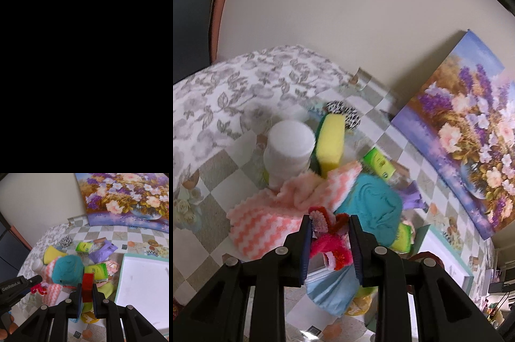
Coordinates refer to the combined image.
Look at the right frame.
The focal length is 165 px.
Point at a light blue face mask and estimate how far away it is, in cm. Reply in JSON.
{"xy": [332, 291], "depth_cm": 17.2}
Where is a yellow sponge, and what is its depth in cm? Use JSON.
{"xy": [330, 143], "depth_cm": 19.5}
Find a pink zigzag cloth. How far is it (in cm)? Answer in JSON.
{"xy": [265, 224], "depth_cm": 19.8}
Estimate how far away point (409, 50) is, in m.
0.337
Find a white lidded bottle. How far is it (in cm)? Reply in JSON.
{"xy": [289, 152], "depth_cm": 15.7}
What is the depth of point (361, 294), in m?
0.187
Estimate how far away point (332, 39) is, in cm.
43.6
